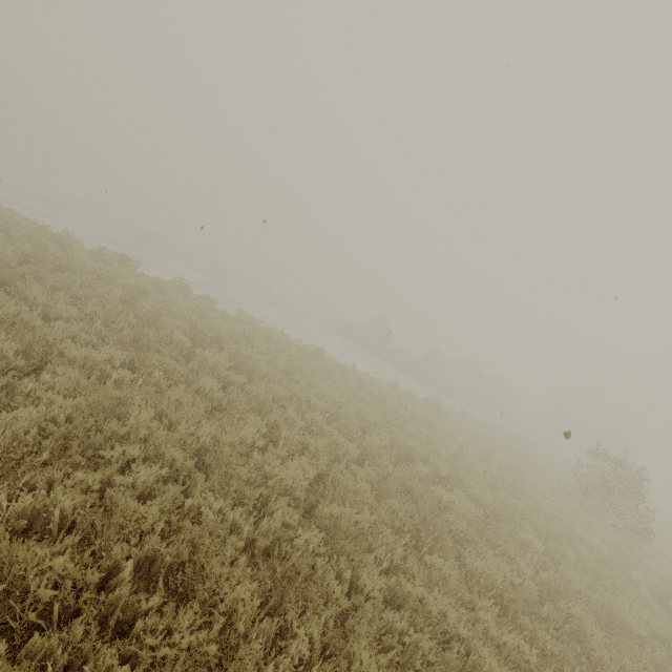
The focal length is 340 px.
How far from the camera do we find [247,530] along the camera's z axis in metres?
4.34

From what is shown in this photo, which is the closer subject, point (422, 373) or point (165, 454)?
point (165, 454)

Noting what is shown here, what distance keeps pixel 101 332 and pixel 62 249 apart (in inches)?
262

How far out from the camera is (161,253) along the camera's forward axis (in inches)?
827

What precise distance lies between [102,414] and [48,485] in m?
1.11

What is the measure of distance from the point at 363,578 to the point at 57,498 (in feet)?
12.2

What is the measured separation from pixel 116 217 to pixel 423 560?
29350 millimetres

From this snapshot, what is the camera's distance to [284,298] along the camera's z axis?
30812mm

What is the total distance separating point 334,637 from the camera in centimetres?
364

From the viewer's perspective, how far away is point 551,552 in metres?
7.79

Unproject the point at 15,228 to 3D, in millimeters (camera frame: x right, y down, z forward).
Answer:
(-9614, -3226, 10070)

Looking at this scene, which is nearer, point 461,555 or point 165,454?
point 165,454

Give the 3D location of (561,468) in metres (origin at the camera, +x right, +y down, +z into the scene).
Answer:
(12.03, 7.10, 17.95)

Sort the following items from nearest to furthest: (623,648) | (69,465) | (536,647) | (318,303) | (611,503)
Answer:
(69,465) → (536,647) → (623,648) → (611,503) → (318,303)

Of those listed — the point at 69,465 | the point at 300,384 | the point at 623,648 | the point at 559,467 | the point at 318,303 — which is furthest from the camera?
the point at 318,303

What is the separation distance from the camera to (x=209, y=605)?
338 centimetres

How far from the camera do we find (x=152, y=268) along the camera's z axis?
16.6 m

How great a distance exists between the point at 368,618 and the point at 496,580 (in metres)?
3.44

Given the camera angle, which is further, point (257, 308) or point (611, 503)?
point (257, 308)

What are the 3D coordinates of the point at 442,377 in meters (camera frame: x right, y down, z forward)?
(9.86, 3.84, 31.08)
